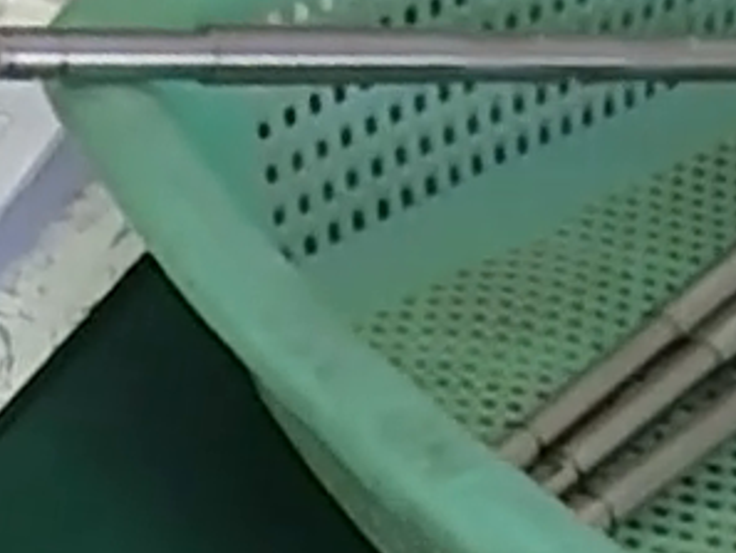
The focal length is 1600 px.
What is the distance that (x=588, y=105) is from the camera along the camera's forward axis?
34.4cm

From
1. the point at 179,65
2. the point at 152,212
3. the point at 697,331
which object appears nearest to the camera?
the point at 152,212

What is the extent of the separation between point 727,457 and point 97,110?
123 millimetres

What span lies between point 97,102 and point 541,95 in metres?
0.119

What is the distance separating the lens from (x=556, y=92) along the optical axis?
0.337 meters

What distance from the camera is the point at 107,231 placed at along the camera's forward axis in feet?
1.079

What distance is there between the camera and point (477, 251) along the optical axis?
335mm

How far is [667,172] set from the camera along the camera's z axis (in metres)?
0.353

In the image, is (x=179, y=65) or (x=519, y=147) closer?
(x=179, y=65)

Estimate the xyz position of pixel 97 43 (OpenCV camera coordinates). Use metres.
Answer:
(-0.040, -0.035, 0.243)

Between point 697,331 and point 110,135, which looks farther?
point 697,331

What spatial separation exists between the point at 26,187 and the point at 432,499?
0.574 feet

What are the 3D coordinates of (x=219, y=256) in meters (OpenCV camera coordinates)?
(-0.020, -0.003, 0.215)

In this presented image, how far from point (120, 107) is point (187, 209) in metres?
0.031

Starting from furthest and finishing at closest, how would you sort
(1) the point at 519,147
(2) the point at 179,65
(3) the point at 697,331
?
(1) the point at 519,147, (3) the point at 697,331, (2) the point at 179,65

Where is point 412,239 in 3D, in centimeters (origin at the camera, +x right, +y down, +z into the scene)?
(0.9, -0.8, 33.0)

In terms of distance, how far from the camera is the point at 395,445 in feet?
0.603

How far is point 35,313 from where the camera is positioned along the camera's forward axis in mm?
317

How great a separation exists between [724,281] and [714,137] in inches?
2.46

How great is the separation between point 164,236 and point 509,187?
0.443 ft

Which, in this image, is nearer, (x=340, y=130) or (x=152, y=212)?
(x=152, y=212)

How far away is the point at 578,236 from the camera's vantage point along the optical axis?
13.49 inches

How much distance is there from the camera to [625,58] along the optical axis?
303mm
